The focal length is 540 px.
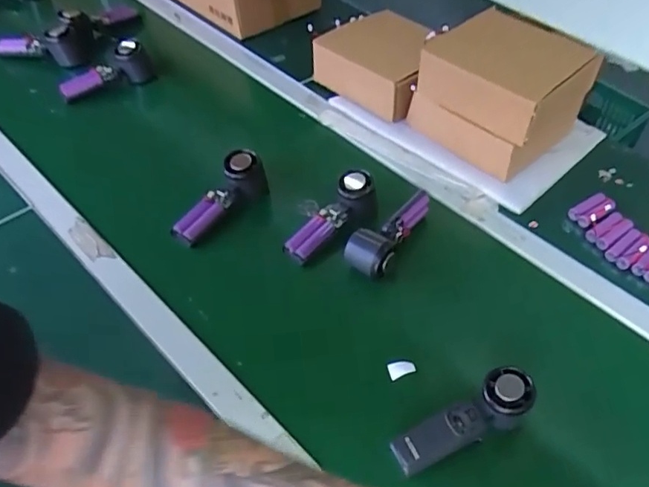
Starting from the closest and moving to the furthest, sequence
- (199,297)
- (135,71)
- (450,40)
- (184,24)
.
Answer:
(199,297) < (450,40) < (135,71) < (184,24)

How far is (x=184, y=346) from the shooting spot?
0.65 metres

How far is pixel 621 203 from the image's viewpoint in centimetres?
84.1

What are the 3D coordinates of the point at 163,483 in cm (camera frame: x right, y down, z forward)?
(-10.3, 15.6, 35.0)

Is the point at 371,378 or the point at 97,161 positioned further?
the point at 97,161

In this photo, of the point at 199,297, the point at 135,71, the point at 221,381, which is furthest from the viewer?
the point at 135,71

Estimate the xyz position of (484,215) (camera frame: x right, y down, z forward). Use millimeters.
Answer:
(242, -43, 794)

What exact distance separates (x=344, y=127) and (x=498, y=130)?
270 mm

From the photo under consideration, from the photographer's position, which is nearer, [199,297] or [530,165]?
[199,297]

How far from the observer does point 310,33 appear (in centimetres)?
97.0

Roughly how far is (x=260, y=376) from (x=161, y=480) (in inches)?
16.99

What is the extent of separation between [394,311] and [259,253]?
0.20 metres

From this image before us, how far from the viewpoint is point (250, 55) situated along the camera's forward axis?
108.4cm

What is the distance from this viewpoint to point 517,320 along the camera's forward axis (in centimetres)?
72.6

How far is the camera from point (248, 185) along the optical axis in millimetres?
804

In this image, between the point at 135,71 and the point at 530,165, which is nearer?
the point at 530,165

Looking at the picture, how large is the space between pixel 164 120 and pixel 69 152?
17.5 cm

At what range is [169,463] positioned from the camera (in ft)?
1.15

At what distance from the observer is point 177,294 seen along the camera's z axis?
720 millimetres

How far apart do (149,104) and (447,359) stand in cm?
72.2

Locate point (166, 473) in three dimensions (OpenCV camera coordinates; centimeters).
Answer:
(-10.1, 14.9, 35.0)

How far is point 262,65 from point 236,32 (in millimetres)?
169

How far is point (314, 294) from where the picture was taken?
0.74 metres
